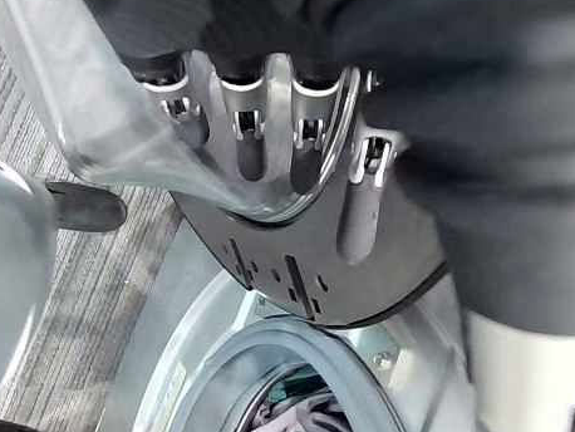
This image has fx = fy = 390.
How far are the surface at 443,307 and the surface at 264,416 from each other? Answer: 27.3 cm
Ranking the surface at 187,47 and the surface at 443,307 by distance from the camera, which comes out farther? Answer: The surface at 443,307
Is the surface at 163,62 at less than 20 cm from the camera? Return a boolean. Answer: True
